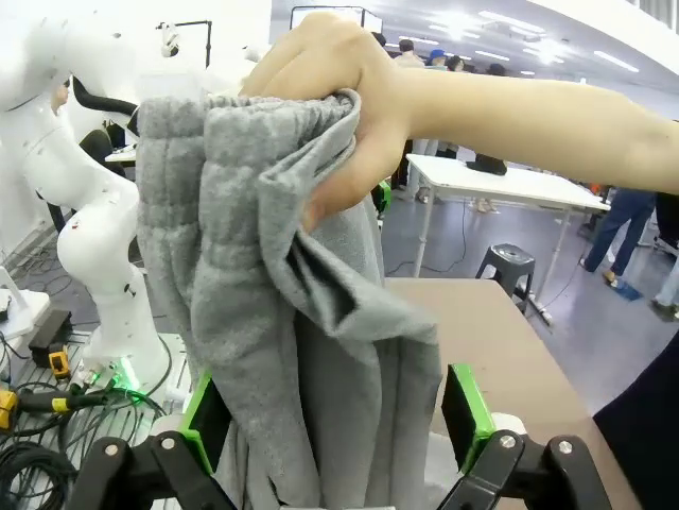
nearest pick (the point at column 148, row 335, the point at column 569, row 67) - The point at column 148, row 335
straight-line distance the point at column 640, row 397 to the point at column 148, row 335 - 86.6 cm
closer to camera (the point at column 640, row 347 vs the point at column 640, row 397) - The point at column 640, row 397
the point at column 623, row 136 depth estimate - 22.6 cm
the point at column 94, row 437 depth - 55.8 cm
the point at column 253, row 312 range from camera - 10.8 cm
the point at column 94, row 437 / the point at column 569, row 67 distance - 709.0 cm
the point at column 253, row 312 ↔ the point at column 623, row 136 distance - 29.1 cm
